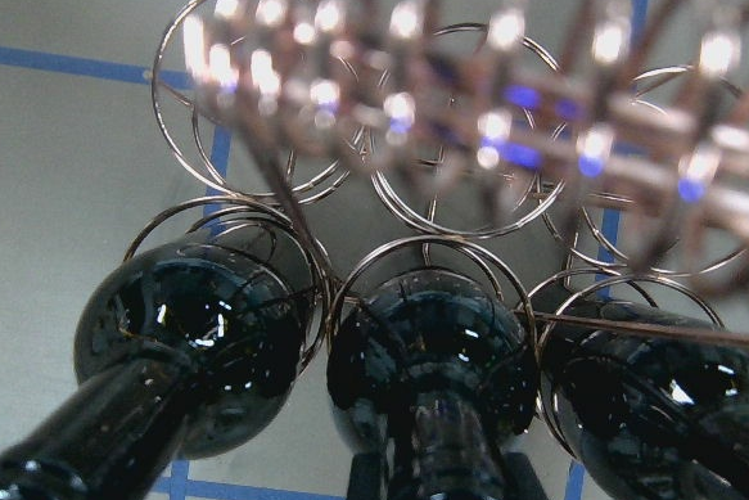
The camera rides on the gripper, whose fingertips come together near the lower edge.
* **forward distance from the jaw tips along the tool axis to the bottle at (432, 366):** 1.8 cm
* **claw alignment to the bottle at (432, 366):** left by 0.1 cm; up by 2.9 cm
